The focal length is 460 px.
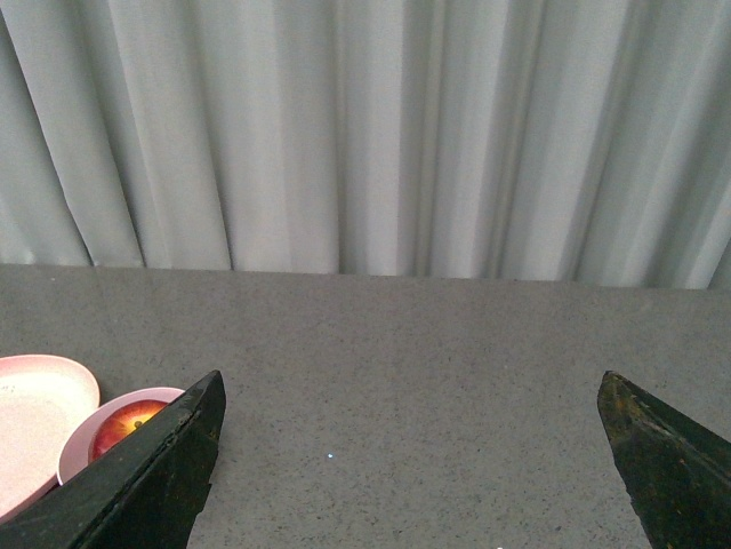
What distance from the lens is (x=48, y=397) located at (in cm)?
49.2

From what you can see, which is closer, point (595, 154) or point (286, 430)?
point (286, 430)

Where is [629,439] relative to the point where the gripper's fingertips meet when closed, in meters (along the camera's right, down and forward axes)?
(0.044, 0.009, -0.012)

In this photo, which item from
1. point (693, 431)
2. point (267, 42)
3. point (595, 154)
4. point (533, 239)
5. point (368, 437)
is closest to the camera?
point (693, 431)

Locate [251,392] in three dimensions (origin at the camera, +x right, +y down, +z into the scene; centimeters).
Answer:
(-12.6, 12.4, 50.0)

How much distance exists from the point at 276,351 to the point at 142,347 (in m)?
0.17

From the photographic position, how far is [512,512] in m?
0.38

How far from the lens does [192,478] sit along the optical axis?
8.4 cm

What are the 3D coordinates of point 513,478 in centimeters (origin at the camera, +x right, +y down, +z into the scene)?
(13.3, 17.9, 40.9)

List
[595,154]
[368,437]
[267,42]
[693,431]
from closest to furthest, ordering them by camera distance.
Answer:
[693,431] < [368,437] < [267,42] < [595,154]

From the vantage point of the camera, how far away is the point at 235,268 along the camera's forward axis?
0.75 meters

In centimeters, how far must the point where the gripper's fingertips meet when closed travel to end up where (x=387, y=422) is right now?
38.3

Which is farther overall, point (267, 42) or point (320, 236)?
point (320, 236)

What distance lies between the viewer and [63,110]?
1.934 feet

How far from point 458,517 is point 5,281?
74.7 centimetres

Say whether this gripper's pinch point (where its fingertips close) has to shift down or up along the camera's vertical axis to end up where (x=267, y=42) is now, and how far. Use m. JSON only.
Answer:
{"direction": "up", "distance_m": 0.311}

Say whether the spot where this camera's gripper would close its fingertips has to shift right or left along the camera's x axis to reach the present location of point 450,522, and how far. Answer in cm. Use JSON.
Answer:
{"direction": "right", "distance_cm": 6.2}

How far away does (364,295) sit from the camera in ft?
2.20

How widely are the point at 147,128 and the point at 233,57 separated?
147mm

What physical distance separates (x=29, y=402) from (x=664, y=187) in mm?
840

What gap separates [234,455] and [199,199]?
0.39 m

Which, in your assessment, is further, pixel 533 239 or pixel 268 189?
pixel 533 239

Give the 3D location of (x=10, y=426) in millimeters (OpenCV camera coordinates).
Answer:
(-362, 149, 459)

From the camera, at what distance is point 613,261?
719mm

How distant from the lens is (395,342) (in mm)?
574

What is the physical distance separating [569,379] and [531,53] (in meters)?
0.42

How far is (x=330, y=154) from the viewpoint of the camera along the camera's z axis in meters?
0.64
